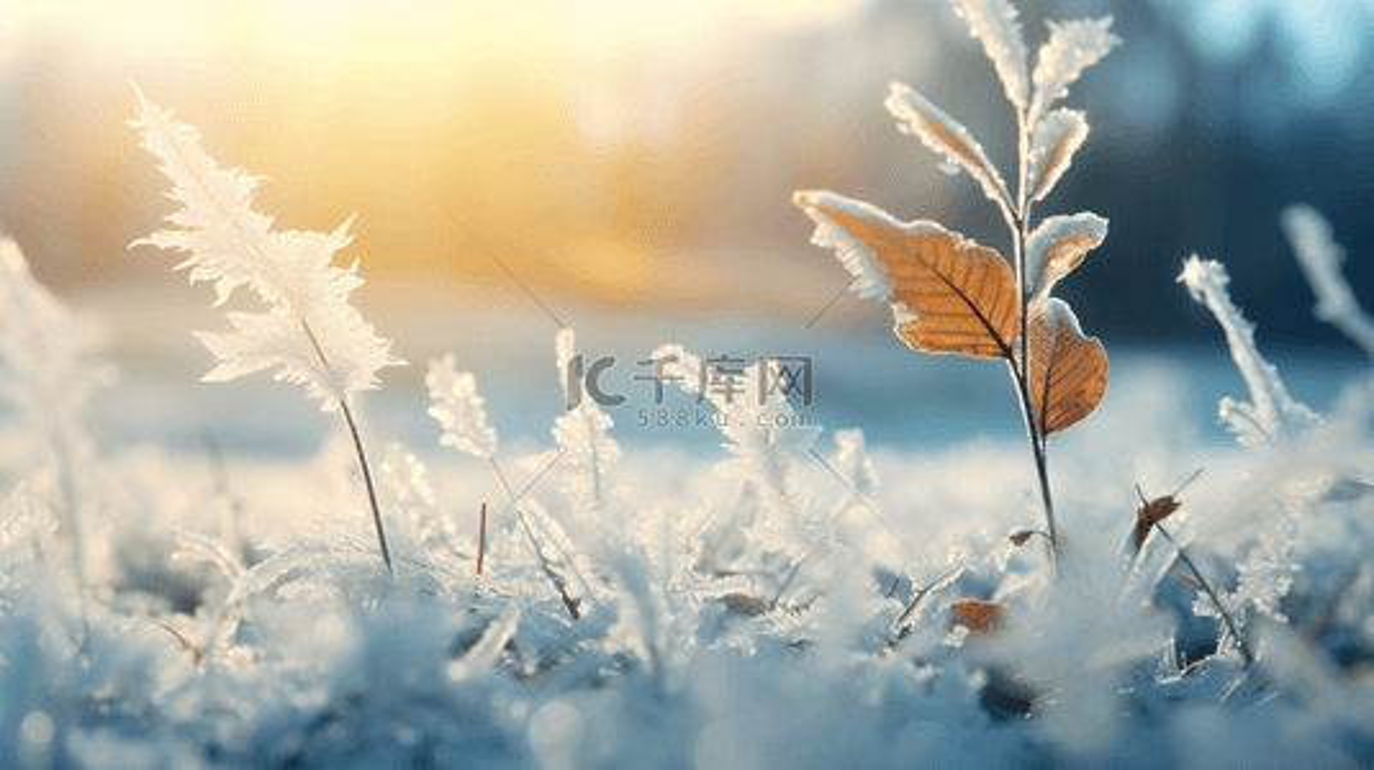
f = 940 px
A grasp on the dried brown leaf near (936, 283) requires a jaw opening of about three centimetres.
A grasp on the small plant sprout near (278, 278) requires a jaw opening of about four centimetres.
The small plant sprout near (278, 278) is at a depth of twenty-two centimetres.
